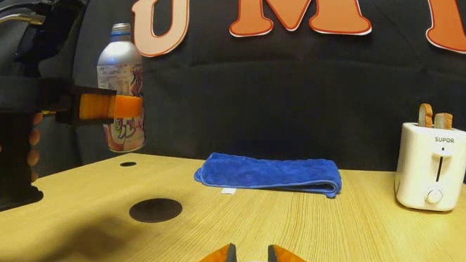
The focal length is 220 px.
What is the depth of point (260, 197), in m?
0.423
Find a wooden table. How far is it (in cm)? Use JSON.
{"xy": [359, 244], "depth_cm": 25.4}
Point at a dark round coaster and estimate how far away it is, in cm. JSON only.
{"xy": [155, 210], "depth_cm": 37.0}
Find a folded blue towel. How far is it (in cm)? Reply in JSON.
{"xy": [269, 172], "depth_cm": 50.6}
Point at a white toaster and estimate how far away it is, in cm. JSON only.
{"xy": [433, 167], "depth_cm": 27.3}
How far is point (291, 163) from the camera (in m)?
0.551
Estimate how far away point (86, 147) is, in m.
0.829
